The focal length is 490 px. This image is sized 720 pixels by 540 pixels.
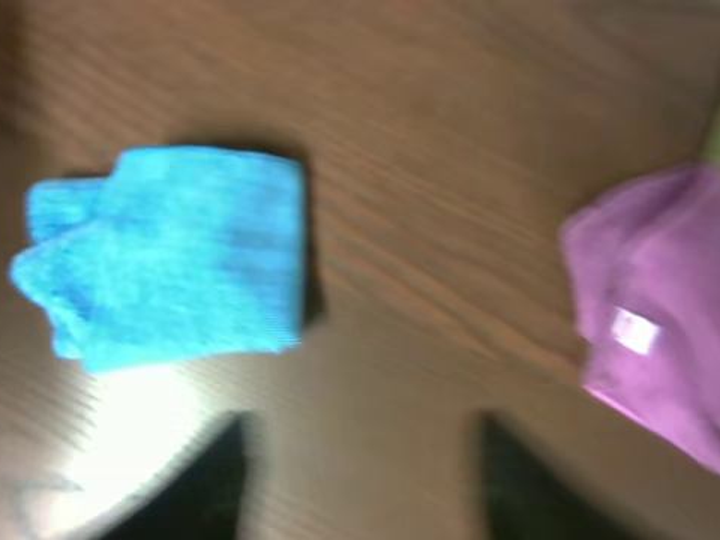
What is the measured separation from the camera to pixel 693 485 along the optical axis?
0.337m

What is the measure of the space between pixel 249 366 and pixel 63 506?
0.157 meters

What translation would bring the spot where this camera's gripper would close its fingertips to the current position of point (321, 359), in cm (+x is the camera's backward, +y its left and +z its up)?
(-23.4, 2.5, -2.6)

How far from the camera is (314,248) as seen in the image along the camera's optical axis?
0.328 meters

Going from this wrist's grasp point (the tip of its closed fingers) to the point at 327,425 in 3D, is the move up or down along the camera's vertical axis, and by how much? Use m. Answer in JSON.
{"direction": "down", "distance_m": 0.071}

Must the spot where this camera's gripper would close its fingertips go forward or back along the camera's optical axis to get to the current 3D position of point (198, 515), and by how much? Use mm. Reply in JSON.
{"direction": "back", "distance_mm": 37}

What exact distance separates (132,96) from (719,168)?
1.258 feet

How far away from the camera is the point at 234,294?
0.952 feet

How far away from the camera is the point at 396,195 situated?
330 mm

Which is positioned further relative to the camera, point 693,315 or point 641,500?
point 641,500

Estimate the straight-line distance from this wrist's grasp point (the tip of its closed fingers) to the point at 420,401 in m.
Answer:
0.246

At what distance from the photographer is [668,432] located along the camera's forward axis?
328 mm

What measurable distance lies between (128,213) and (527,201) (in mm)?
257

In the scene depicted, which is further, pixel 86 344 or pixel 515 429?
pixel 515 429

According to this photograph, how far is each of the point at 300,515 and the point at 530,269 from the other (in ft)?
0.752

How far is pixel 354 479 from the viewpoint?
331 mm

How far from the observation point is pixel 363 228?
329 millimetres

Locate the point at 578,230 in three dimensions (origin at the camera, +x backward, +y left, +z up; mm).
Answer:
(-323, -145, 26)

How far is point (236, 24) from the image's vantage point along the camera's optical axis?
0.325 meters

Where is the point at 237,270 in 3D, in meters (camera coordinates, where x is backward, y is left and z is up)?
(-0.291, 0.073, 0.000)

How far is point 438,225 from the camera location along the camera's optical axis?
0.331 meters

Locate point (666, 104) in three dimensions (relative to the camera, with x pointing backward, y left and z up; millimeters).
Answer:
(-334, -212, 115)

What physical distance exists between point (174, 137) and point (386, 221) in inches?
6.02

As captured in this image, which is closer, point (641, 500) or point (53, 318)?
point (53, 318)

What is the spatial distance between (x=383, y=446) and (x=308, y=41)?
0.279 meters
